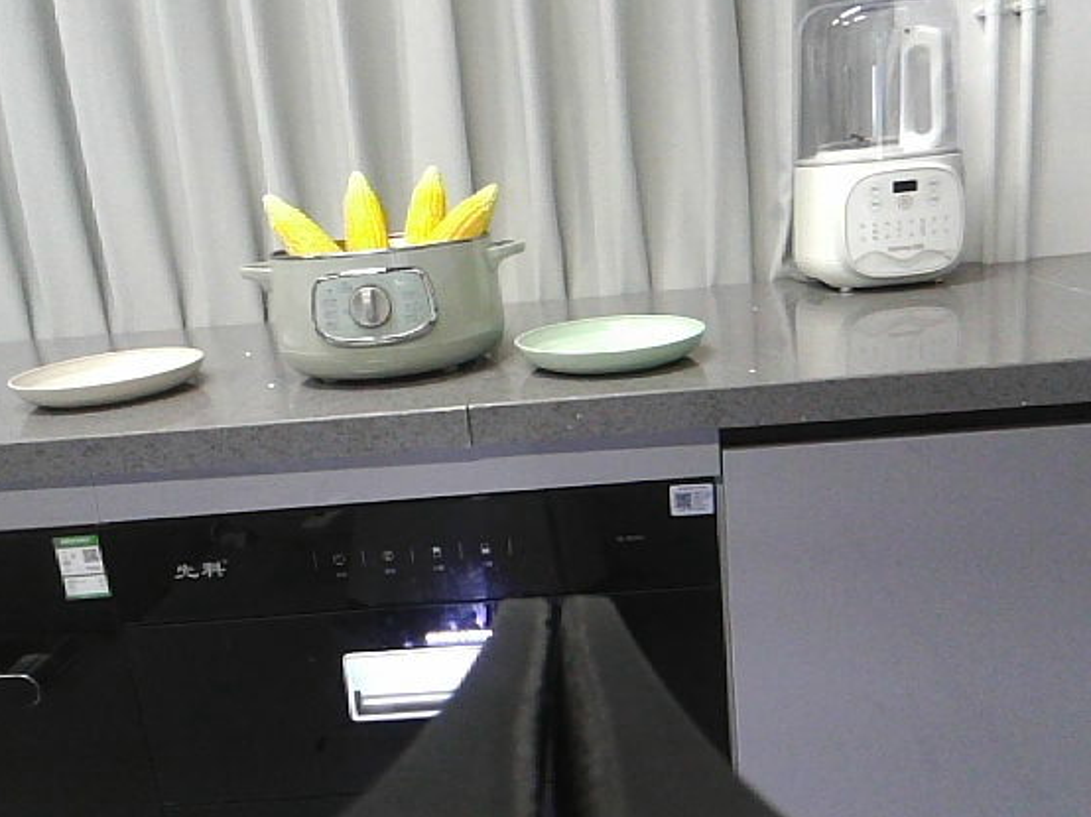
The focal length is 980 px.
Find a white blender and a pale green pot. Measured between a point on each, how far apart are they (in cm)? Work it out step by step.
White blender: pixel (881, 146), depth ≈ 127.1 cm
Pale green pot: pixel (381, 310), depth ≈ 94.3 cm
Difference across the image ≈ 63.9 cm
Depth difference = 127.1 - 94.3 = 32.8 cm
Total distance = √(difference across the image² + depth difference²) = √(63.9² + 32.8²) = 71.8 cm
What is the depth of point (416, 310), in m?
0.956
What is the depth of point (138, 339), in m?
1.464
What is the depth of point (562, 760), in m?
0.103
